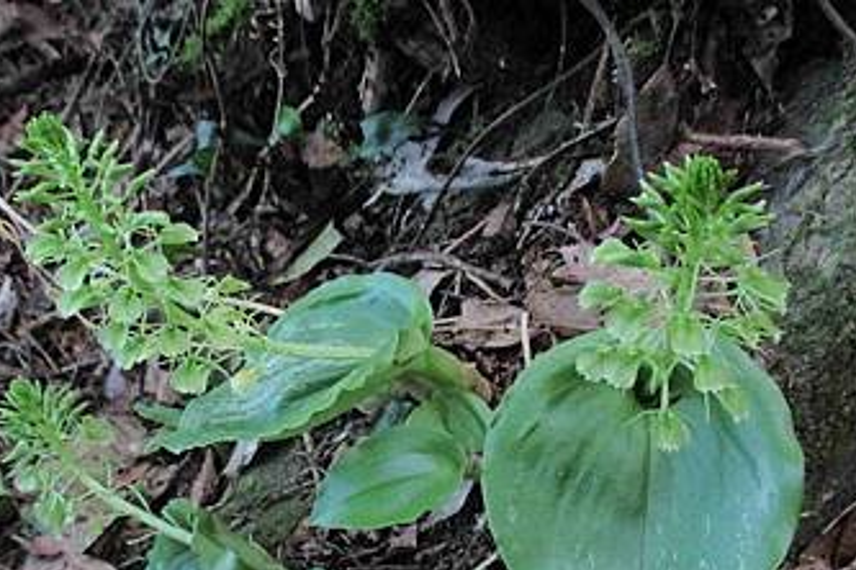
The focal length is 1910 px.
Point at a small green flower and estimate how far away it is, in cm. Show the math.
Pixel: (687, 296)
Opposite edges: (656, 442), (715, 160)
Apparent size = sqrt((715 - 656)^2 + (442 - 160)^2) = 288 px
True size: about 7.8 cm
Depth = focal length * true size / apparent size = 1910 * 7.8 / 288 = 51.7 cm
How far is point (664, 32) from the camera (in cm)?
70.6
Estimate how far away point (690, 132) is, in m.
0.694
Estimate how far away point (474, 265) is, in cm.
72.8
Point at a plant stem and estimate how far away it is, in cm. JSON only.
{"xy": [186, 535], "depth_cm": 65.0}
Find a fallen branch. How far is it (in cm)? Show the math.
Pixel: (746, 142)
Opposite edges: (685, 137), (805, 150)
Apparent size = sqrt((805 - 685)^2 + (150 - 137)^2) = 121 px
True size: about 4.3 cm
Depth = focal length * true size / apparent size = 1910 * 4.3 / 121 = 67.9 cm
